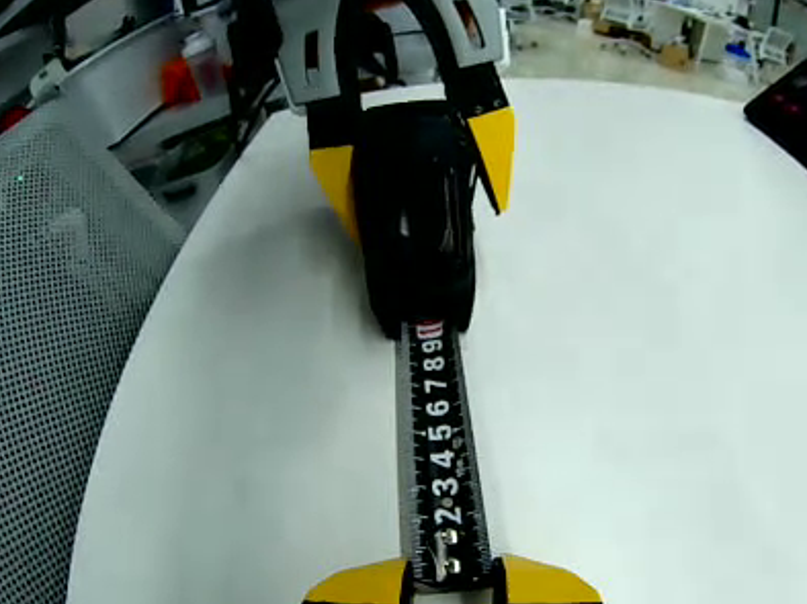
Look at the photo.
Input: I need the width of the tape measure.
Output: 2.4 cm
